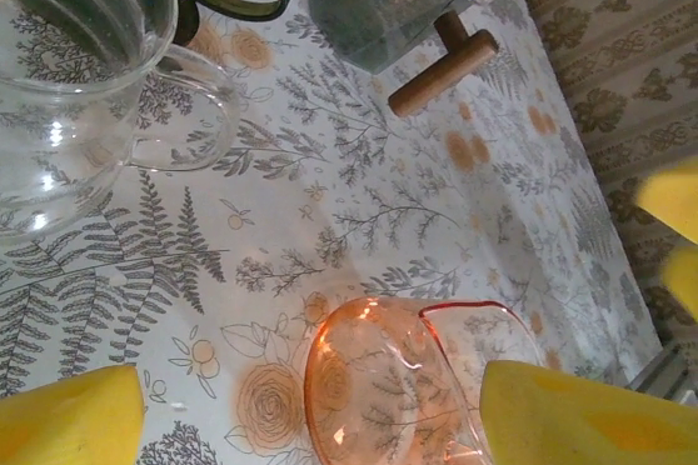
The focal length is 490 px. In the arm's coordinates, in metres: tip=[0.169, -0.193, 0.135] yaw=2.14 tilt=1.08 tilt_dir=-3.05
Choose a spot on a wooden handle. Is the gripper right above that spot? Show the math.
Wooden handle: at (468, 53)
Going straight down, the gripper lands at: (93, 414)
Gap right in the image ≈ 0.171 m
Gap up in the image ≈ 0.213 m
Image right, in the arm's axes = (cos(yaw), sin(yaw)) = (cos(2.14), sin(2.14)) = (-0.539, 0.842)
Image up, in the arm's axes = (-sin(yaw), cos(yaw)) = (-0.842, -0.539)
Move = gap right × image right + gap up × image up = 0.171 × (-0.539, 0.842) + 0.213 × (-0.842, -0.539) = (-0.272, 0.029) m
Target = tip + move = (0.169, -0.193) + (-0.272, 0.029) = (-0.103, -0.164) m
Length of the move = √((-0.272)² + 0.029²) = 0.274 m
Lined up (within 0.02 m)? 0.274 ≥ 0.02, so no
